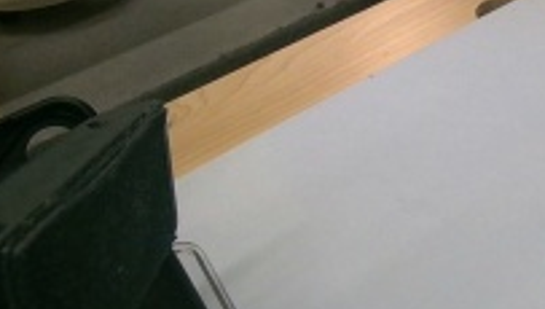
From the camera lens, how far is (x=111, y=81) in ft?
5.063

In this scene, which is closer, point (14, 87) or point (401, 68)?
point (401, 68)

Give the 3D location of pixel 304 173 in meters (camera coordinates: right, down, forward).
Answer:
(0.019, 0.011, 0.342)

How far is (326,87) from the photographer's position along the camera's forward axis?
42.3cm

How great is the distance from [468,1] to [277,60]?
16.9cm

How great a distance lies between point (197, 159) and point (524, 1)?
10.57 inches

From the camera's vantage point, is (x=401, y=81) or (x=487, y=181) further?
(x=401, y=81)

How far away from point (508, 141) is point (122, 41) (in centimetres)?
146.9

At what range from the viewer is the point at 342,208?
319 millimetres

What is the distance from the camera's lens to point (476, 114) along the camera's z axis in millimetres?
345

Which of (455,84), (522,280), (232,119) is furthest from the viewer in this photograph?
(232,119)

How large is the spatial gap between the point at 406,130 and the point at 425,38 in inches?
4.98

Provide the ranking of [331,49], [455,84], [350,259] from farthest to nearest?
1. [331,49]
2. [455,84]
3. [350,259]

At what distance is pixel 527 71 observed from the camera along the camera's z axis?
0.361 m

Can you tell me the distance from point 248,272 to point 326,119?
112 mm

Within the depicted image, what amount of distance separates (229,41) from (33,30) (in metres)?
0.606

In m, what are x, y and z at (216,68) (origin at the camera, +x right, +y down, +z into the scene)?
(-0.137, -0.218, 1.499)

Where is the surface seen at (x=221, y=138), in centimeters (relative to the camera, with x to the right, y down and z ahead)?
(-3.3, -1.2, 40.8)

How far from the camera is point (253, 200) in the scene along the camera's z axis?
337mm

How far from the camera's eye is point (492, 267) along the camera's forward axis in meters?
0.274

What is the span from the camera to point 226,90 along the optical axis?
0.443m

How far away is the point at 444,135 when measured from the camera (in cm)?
33.8

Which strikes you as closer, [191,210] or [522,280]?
[522,280]
